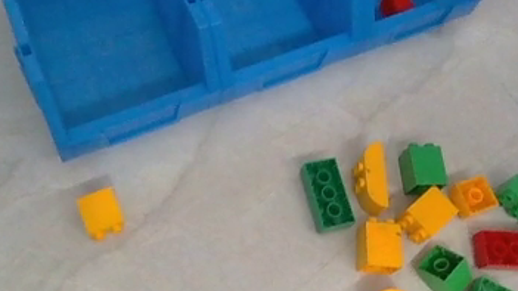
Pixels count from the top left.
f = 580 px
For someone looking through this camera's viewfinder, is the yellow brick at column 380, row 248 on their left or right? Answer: right
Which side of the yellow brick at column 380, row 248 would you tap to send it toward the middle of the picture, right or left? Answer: right
